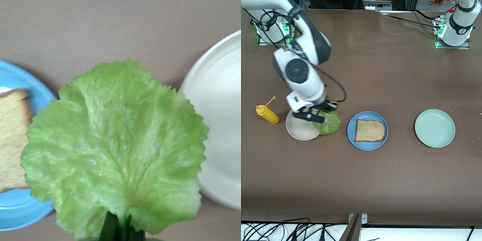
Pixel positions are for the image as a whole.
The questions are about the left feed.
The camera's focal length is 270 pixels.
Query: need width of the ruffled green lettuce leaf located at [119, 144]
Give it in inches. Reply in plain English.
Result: The width of the ruffled green lettuce leaf located at [119, 144] is 4.2in.
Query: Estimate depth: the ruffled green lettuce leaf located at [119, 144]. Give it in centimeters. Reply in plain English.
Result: The depth of the ruffled green lettuce leaf located at [119, 144] is 14.9cm.
